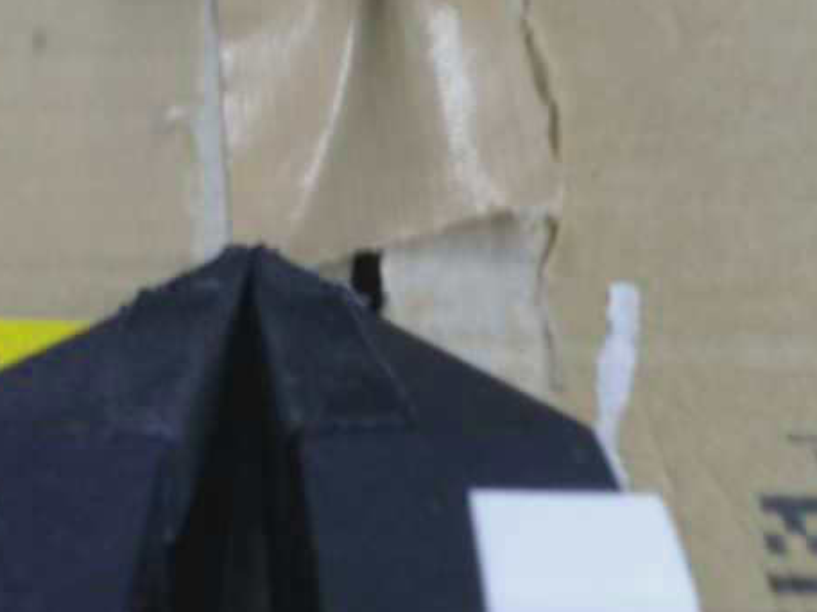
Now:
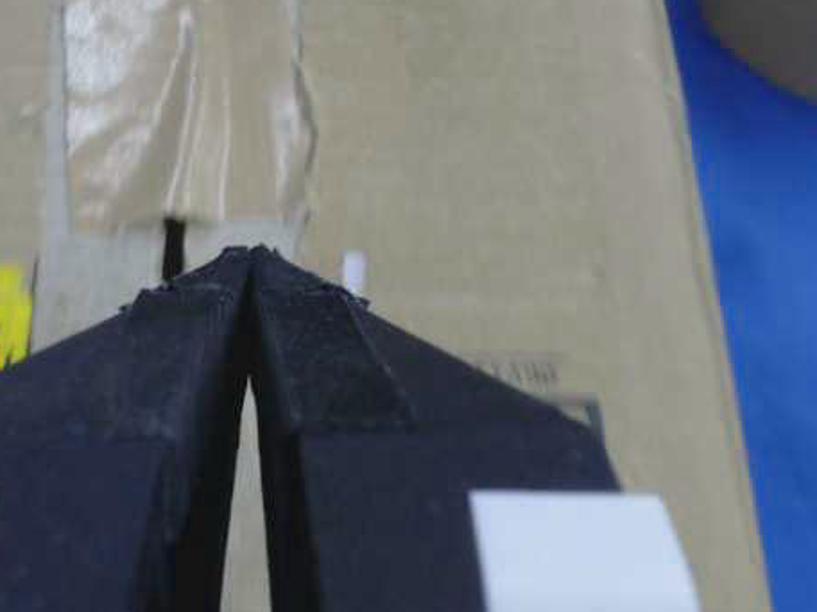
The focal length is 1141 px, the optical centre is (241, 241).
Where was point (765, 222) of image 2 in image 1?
out of view
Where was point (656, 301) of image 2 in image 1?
out of view
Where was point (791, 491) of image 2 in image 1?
out of view
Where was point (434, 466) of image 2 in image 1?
on the gripper
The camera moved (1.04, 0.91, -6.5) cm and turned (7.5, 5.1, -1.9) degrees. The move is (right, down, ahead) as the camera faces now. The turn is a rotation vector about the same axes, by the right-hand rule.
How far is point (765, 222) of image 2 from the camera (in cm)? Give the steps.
In image 1: out of view, so can't triangulate
Depth by eye ~ 33.7 cm
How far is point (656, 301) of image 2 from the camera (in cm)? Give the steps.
In image 1: out of view, so can't triangulate
Depth by eye ~ 20.3 cm
